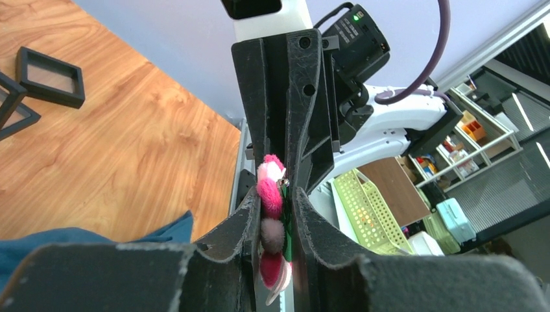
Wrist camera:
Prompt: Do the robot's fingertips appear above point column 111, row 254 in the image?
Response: yes

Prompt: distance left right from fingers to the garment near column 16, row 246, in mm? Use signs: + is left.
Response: 183

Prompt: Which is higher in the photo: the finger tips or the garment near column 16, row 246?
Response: the finger tips

